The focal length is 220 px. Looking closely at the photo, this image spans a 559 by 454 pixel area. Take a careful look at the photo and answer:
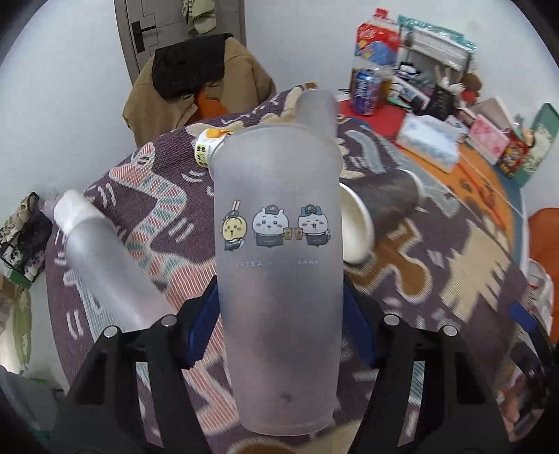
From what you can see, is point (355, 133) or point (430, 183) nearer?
point (430, 183)

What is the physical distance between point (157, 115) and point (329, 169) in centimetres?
87.5

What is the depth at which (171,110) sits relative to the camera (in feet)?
2.288

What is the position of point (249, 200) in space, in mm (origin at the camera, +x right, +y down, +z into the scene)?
(-13, -10, 96)

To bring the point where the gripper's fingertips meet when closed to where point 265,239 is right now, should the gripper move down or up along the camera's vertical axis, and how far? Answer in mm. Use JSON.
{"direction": "up", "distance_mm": 28}

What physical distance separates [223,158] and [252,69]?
0.721 metres

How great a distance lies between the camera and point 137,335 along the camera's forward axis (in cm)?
6.4

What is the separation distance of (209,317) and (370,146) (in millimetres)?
398

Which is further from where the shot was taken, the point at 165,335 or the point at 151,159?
the point at 151,159

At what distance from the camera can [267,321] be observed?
8.7 cm

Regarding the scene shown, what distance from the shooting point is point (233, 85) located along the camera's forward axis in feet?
2.099

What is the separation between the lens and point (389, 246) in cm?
25.0

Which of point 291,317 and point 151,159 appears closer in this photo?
point 291,317

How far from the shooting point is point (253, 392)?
85 mm

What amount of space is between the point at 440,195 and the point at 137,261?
485 mm

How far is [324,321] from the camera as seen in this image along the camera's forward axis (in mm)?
92

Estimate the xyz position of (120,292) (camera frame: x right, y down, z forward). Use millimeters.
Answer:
(-153, 65, 158)

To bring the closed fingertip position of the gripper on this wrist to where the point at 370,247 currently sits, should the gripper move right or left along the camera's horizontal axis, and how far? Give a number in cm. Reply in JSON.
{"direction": "right", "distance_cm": 8.5}

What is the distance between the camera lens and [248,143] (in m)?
0.100

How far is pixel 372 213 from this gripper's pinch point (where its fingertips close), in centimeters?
10.8

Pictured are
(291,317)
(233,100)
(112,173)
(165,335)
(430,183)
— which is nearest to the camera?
(165,335)

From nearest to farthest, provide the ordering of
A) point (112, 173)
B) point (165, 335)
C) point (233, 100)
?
point (165, 335), point (112, 173), point (233, 100)

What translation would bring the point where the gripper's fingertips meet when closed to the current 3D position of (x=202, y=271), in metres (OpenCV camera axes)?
(-0.089, 0.020, 0.102)

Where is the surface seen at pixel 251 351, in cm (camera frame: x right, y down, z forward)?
(-1.4, 6.1, 8.9)

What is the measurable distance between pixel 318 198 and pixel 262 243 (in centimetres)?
3.3

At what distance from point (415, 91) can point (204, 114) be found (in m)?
0.800

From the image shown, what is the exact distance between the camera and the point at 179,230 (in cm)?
26.4
